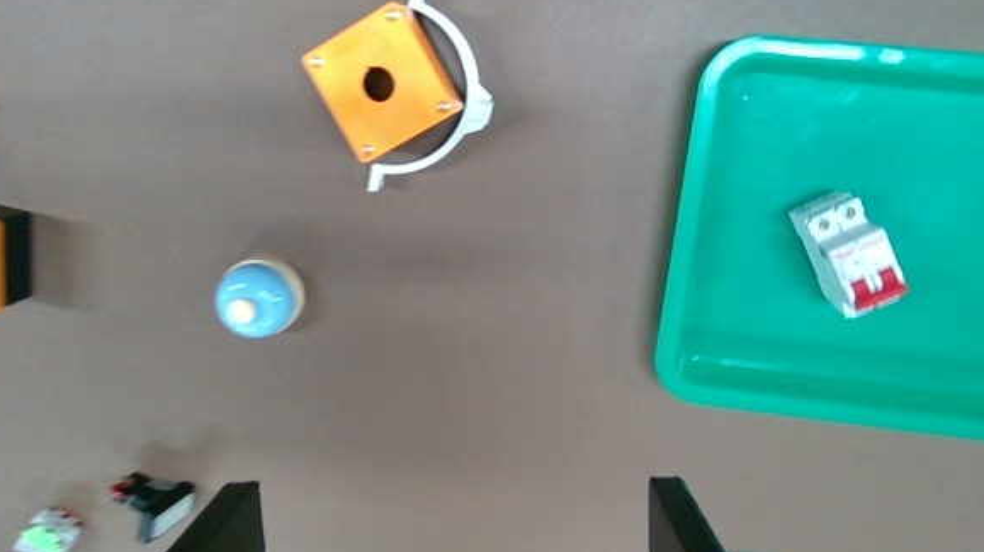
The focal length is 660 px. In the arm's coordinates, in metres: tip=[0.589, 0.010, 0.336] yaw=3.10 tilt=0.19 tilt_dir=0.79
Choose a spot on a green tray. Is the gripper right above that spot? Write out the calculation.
Green tray: at (923, 131)
Where the gripper would land: (538, 216)
Offset right in the picture ≈ 0.262 m
Offset up in the picture ≈ 0.063 m
Picture right, in the arm's axes = (cos(yaw), sin(yaw)) = (cos(3.10), sin(3.10)) = (-0.999, 0.042)
Picture up, in the arm's axes = (-sin(yaw), cos(yaw)) = (-0.042, -0.999)
Move = offset right * picture right + offset up * picture up = 0.262 * (-0.999, 0.042) + 0.063 * (-0.042, -0.999) = (-0.264, -0.052) m
Target = tip + move = (0.589, 0.010) + (-0.264, -0.052) = (0.325, -0.042) m
Length of the move = sqrt((-0.264)^2 + (-0.052)^2) = 0.269 m
Lined up (within 0.02 m)? 0.269 >= 0.02, so no
